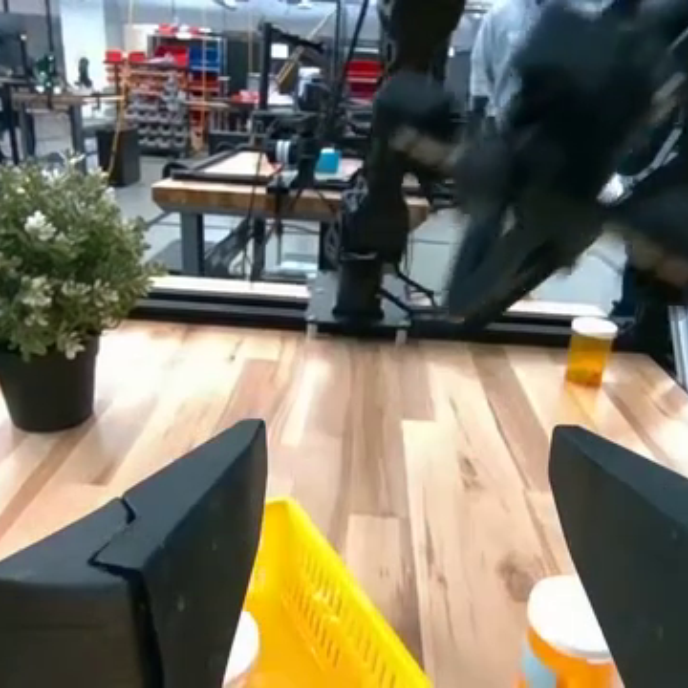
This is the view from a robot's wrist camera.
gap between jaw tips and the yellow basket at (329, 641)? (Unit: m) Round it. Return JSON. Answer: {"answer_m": 0.24}
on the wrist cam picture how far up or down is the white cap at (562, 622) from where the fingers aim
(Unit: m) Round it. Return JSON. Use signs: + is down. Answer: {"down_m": 0.15}
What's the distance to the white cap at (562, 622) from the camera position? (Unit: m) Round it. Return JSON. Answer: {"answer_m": 0.27}
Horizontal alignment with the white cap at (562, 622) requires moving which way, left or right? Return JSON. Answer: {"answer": "right"}
